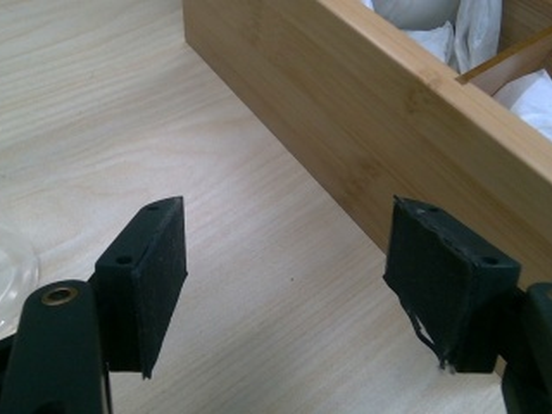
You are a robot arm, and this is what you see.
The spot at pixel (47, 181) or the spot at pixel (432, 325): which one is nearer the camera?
The spot at pixel (432, 325)
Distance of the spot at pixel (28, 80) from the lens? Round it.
~19cm
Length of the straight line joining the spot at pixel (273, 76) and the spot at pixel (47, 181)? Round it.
~11cm
